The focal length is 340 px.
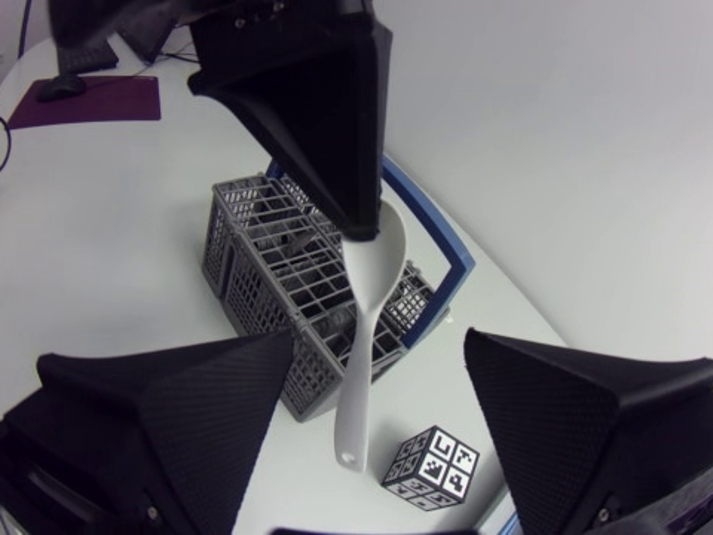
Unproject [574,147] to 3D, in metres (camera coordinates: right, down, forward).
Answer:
(0.423, -0.232, 0.531)

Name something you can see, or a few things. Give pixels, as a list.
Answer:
- white spoon (360, 366)

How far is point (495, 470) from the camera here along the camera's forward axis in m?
0.337

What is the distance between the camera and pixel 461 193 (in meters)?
0.742

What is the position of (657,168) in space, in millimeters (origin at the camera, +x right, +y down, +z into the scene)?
(548, -175, 415)

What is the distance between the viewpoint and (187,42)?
886 millimetres

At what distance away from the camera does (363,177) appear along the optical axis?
143 mm

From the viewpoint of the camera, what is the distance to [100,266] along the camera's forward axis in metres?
0.299

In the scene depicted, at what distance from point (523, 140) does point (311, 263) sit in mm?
563

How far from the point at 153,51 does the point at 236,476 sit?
964mm

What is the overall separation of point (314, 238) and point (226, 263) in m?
0.089

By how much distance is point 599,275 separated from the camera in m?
0.548

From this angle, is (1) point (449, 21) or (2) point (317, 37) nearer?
(2) point (317, 37)

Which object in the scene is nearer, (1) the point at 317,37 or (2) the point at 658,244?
(1) the point at 317,37

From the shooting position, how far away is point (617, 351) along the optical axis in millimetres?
536

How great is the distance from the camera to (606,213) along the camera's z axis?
20.20 inches

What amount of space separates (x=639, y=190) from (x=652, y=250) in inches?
4.61

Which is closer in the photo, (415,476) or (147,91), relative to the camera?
(415,476)
